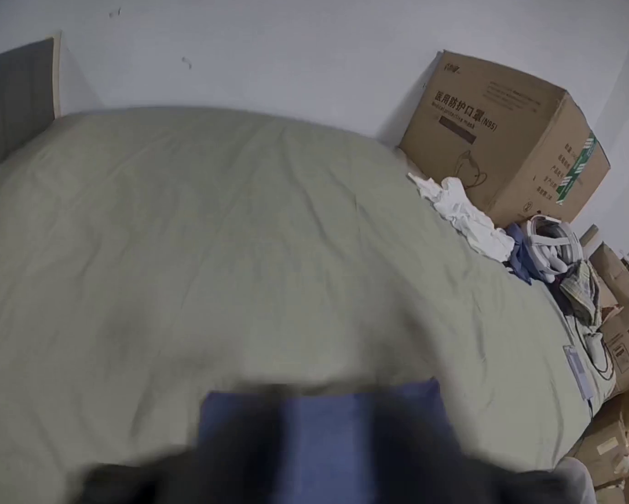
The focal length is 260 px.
Query: In this picture, how far from the camera is the spot at pixel (x=155, y=426)? Use meters. Reply in plain English.
Result: The distance between the lens and the spot at pixel (x=155, y=426) is 0.160 metres.
Query: Given the spot at pixel (x=294, y=184) and the spot at pixel (x=306, y=155), return the one farther from the camera. Reply in plain English.
Result: Between the spot at pixel (x=294, y=184) and the spot at pixel (x=306, y=155), the greater distance from the camera belongs to the spot at pixel (x=306, y=155).
Query: Find the real distance, not the image one, between the spot at pixel (x=506, y=456) and the spot at pixel (x=306, y=155). Use meters. Reply in plain English.
Result: The Euclidean distance from the spot at pixel (x=506, y=456) to the spot at pixel (x=306, y=155) measures 0.723 metres.
Query: What is the depth value of the spot at pixel (x=506, y=456)? Use meters. Reply in plain English.
Result: The z-distance from the camera to the spot at pixel (x=506, y=456) is 0.196 metres.
Query: Is the camera closer to the spot at pixel (x=216, y=217) than to the spot at pixel (x=304, y=183)?
Result: Yes.
Query: Give me the depth of the spot at pixel (x=404, y=302). Use meters. Reply in plain English.
Result: The range from the camera to the spot at pixel (x=404, y=302) is 0.349 metres.
